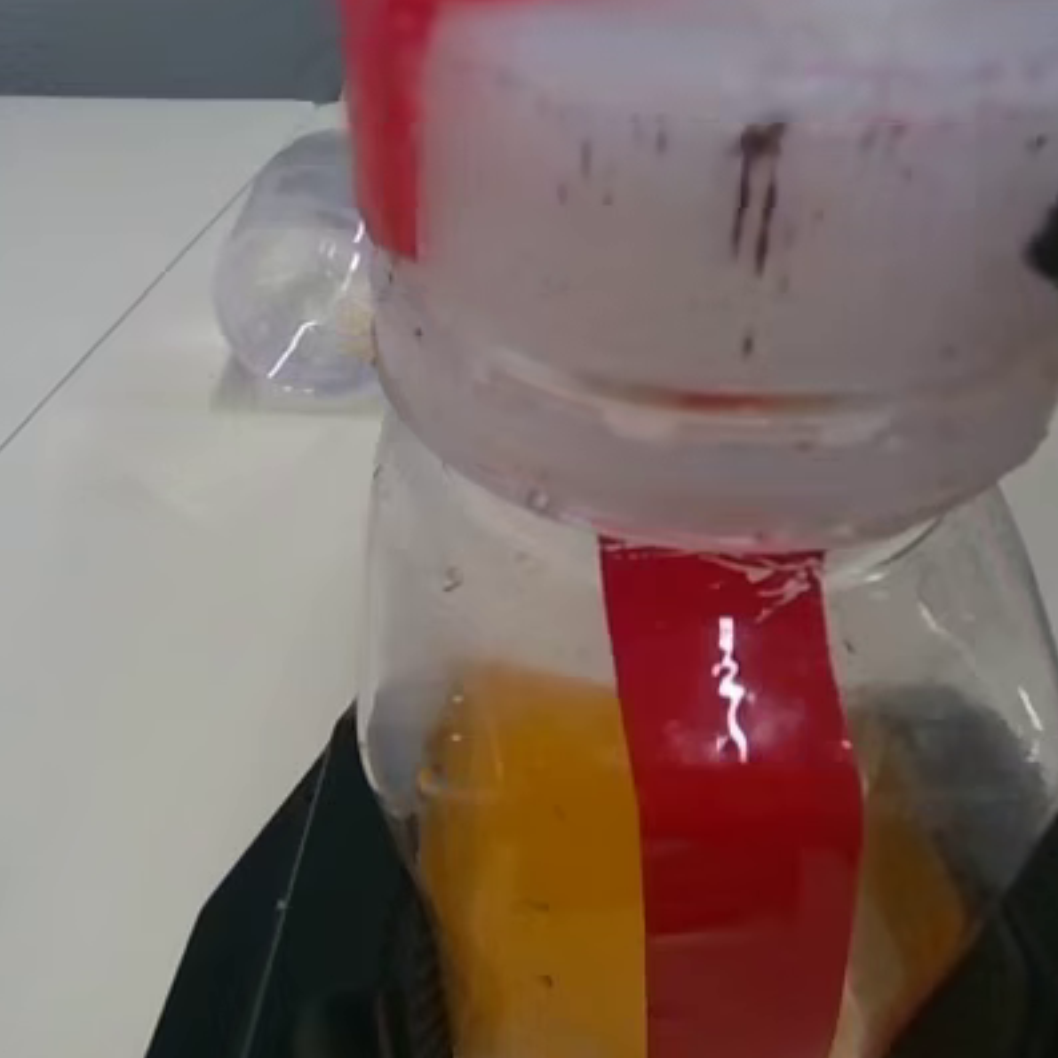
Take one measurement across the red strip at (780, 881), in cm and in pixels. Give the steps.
True size: about 1.2 cm
Edge pixels: (642, 887), (855, 878)
Size in pixels = sqrt((855 - 642)^2 + (887 - 878)^2) = 213 px
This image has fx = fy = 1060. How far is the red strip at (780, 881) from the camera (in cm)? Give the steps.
Distance from the camera = focal length * true size / size in pixels = 1060 * 1.2 / 213 = 6.0 cm
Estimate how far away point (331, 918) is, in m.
0.06
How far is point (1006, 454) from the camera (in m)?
0.06
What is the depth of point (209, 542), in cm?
28.1
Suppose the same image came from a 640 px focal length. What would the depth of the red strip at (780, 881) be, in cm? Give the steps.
Distance from the camera = focal length * true size / size in pixels = 640 * 1.2 / 213 = 3.6 cm
